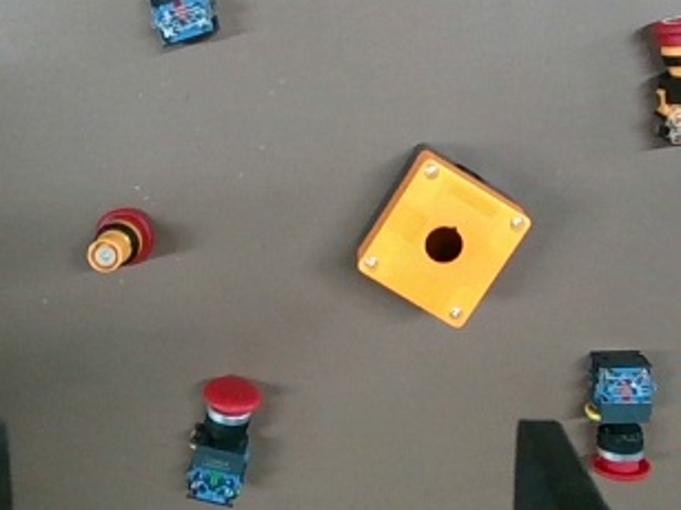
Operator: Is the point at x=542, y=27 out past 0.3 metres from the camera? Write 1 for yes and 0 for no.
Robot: 1
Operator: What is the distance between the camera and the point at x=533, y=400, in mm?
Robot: 593 millimetres
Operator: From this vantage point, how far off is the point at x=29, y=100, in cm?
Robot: 54.4 centimetres
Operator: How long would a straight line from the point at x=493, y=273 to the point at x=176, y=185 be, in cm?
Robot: 21.0 centimetres
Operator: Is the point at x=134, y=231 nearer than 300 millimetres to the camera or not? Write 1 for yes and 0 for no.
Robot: 0
